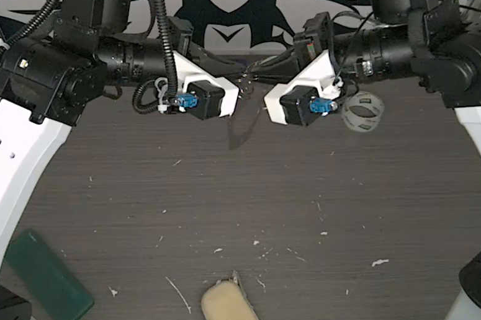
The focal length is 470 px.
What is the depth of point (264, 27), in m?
1.215
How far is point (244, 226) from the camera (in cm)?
93.1
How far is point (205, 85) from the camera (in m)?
0.469
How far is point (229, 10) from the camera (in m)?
1.181
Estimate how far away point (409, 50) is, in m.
0.462
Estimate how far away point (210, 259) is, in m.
0.893
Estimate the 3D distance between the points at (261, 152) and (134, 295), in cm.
40.0
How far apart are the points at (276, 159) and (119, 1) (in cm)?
65.8
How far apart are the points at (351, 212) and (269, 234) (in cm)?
17.8
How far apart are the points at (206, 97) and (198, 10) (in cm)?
75.1
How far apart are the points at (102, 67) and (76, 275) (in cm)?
56.5
